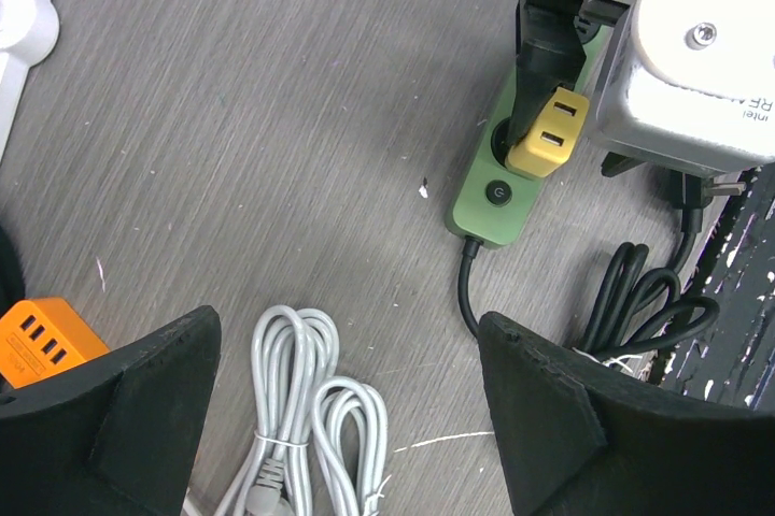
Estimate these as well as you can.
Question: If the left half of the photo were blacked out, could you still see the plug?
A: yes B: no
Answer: A: yes

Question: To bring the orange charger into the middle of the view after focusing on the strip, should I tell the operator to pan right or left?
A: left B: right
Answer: A: left

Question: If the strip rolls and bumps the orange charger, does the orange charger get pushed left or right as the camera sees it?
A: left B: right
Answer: A: left

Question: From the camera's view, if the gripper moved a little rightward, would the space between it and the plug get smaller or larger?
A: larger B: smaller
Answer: B: smaller

